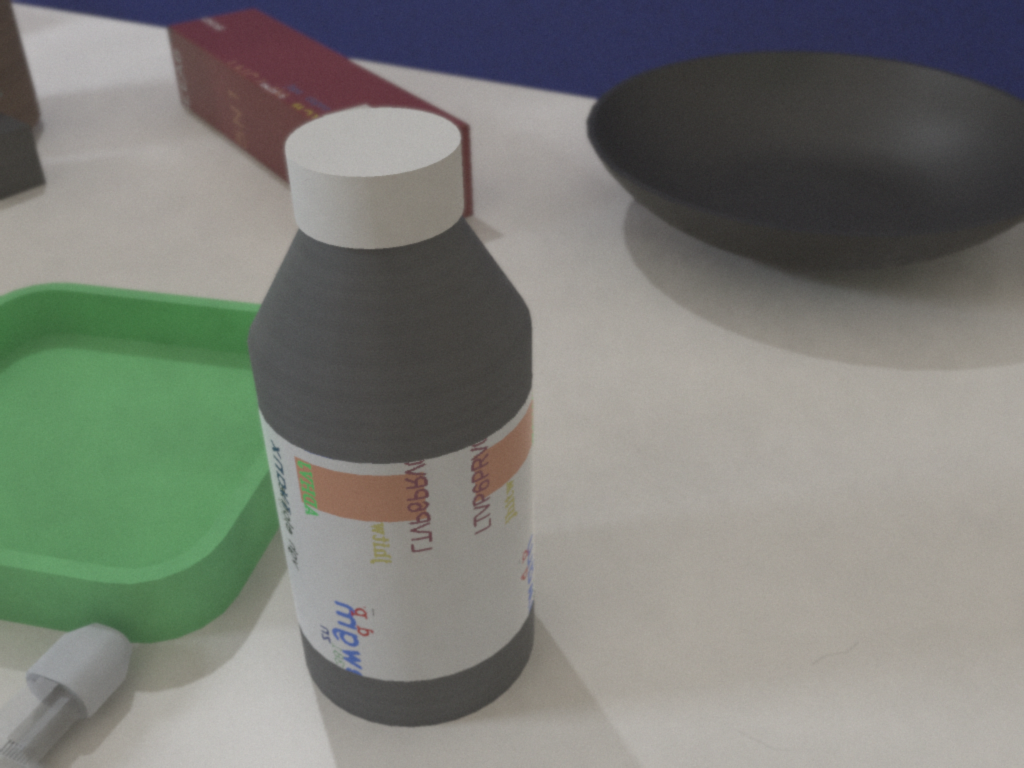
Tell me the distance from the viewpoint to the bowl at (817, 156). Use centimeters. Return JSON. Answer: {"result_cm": 46.8}
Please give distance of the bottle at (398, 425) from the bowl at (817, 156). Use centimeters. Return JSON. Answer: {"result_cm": 33.1}
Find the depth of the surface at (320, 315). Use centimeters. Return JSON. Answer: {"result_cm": 19.0}
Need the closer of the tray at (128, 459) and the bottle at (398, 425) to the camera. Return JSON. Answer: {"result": "bottle"}
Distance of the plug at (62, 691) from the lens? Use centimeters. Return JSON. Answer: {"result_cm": 23.5}
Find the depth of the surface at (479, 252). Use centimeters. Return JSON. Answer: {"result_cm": 20.0}
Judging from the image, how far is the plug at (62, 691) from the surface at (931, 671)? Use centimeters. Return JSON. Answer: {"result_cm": 19.0}
